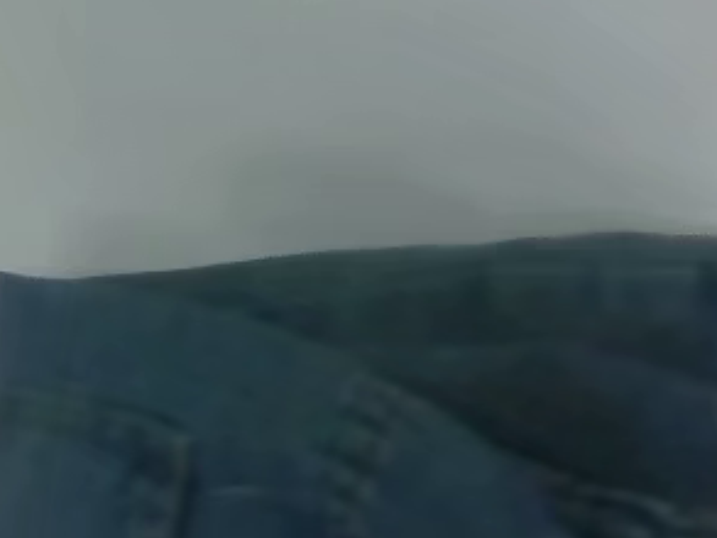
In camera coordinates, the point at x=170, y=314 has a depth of 42.9 cm.
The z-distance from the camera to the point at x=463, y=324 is 39.4 cm.
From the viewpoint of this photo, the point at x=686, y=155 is 38.6 cm away.
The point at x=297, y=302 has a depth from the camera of 41.7 cm.
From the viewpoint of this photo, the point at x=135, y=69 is 47.2 cm away.
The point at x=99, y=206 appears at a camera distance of 46.2 cm.
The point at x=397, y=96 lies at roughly 42.7 cm from the camera.
